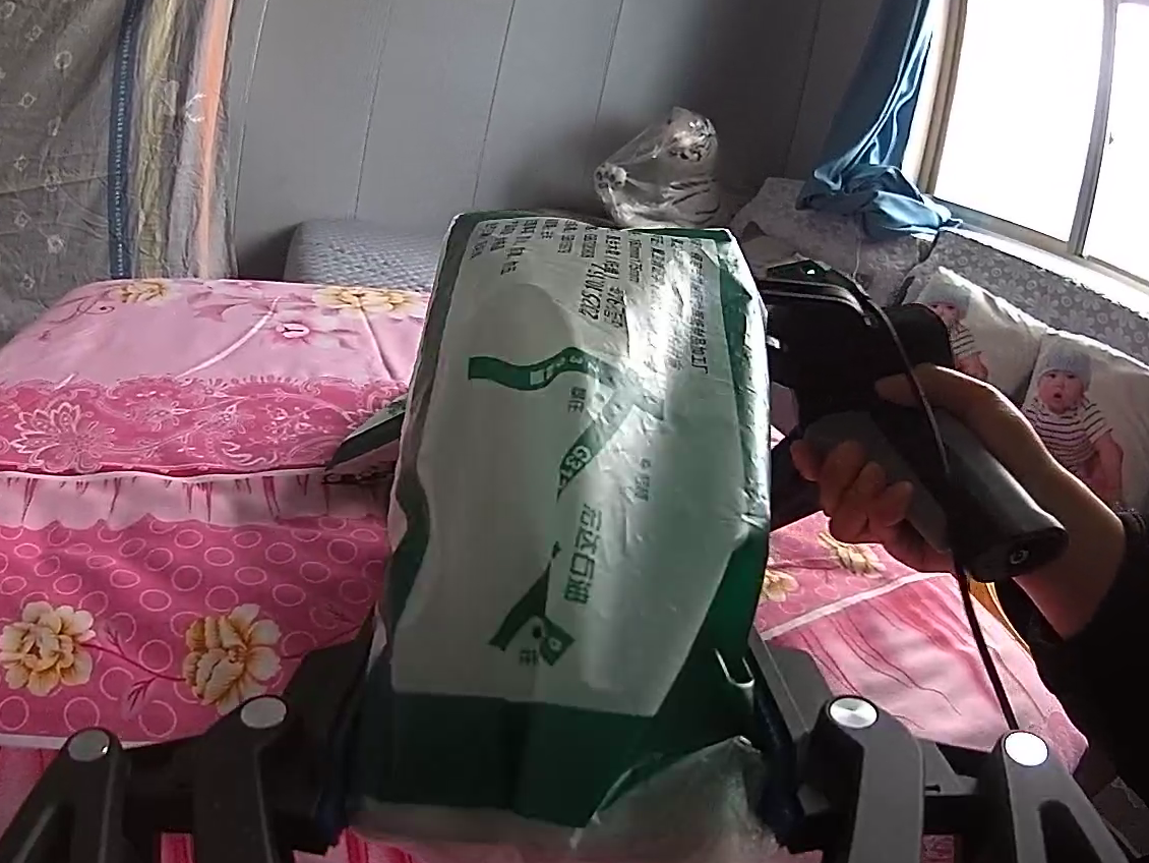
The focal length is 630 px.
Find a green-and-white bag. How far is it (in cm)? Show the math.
Pixel: (583, 482)
Opposite edges: (390, 560), (765, 560)
Size in pixels = 765 - 390 = 375 px
True size ≈ 5.4 cm
Distance from the camera = focal length · true size / size in pixels = 630 · 5.4 / 375 = 9.1 cm
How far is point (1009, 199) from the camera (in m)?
1.727
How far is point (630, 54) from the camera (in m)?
2.001
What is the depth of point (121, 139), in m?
1.042
